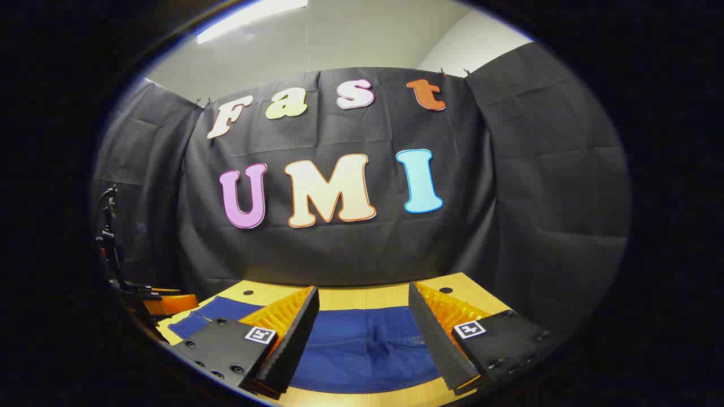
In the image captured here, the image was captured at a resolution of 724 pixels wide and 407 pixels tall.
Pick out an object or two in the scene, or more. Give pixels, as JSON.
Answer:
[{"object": "jeans", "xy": [362, 350]}, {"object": "dark stand", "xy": [107, 237]}]

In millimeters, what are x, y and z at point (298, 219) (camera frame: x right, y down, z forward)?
(-264, 53, 725)

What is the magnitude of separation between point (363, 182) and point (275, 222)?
422 millimetres

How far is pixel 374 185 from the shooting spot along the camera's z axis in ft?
2.444

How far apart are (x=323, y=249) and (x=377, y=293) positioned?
0.995 ft

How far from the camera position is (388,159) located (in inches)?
29.49

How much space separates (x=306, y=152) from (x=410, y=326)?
840mm

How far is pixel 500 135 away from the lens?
65.9cm

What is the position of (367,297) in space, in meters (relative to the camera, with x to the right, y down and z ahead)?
(0.024, 0.388, 0.624)

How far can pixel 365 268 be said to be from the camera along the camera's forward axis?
731 mm

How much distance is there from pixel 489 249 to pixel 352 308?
739 millimetres

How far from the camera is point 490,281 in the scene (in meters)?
0.759

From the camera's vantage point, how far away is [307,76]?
0.750m

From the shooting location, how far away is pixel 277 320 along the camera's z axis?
8.8cm

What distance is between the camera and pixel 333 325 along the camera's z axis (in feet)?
1.399
